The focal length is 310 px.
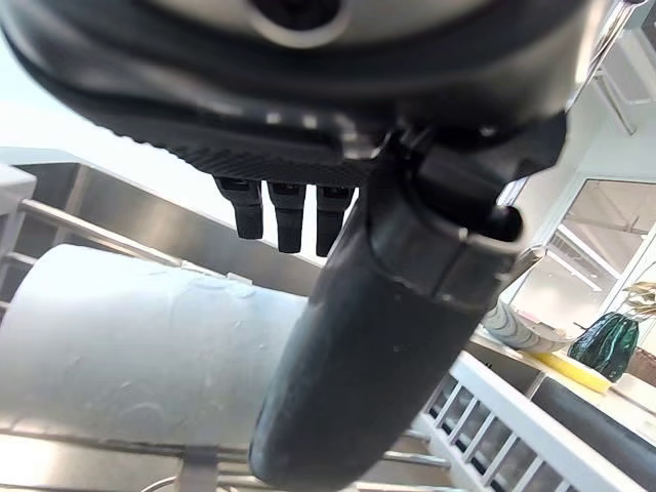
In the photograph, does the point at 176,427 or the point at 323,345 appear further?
the point at 176,427

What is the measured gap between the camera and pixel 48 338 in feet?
0.361

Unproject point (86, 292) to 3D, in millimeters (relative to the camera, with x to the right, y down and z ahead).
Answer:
(-98, 13, 121)

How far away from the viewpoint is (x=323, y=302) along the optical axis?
72 millimetres

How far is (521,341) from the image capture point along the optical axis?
0.609m

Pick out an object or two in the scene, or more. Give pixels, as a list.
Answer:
- white cup [134,350]

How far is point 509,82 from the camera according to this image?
0.046 m

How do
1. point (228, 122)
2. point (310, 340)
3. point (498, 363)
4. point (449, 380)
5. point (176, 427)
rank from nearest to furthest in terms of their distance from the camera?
point (228, 122) < point (310, 340) < point (176, 427) < point (449, 380) < point (498, 363)

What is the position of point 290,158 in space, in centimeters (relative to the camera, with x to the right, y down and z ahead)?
(-1.0, -2.0, 6.2)

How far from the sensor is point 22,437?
116 millimetres

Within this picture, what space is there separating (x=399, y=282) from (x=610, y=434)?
1.948ft

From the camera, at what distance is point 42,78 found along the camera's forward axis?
49mm

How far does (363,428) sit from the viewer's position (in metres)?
0.079

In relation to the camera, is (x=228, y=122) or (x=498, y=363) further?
(x=498, y=363)

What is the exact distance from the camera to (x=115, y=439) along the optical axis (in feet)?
0.373

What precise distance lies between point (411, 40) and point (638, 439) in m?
0.618

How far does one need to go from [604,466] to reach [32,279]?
30.9cm

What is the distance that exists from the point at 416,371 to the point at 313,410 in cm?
2.8
